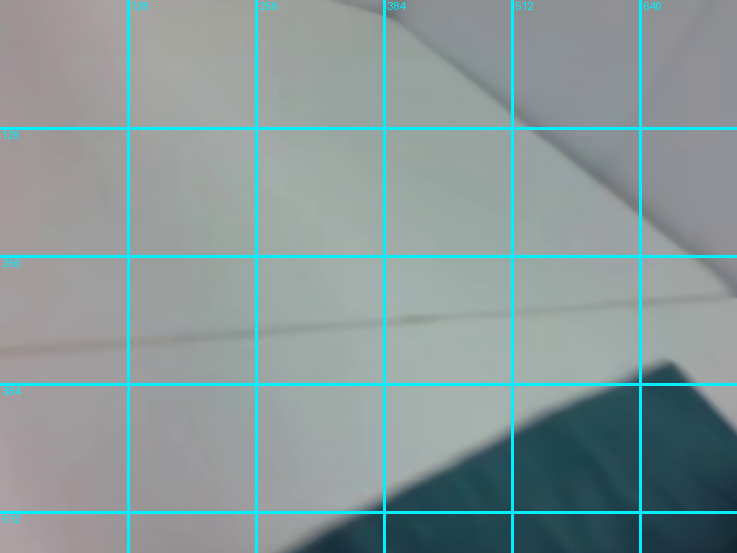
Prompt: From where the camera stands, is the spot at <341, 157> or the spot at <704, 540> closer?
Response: The spot at <704, 540>.

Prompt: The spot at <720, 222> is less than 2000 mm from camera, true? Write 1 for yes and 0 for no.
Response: 1

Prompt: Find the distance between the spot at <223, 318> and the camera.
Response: Approx. 398 mm.

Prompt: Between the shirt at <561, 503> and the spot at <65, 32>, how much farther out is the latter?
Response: Approx. 201 mm.

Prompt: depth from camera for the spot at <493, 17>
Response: Approx. 1011 mm.

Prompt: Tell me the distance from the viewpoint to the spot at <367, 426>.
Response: Approx. 379 mm.

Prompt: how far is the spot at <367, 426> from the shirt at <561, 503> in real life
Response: Approx. 102 mm.

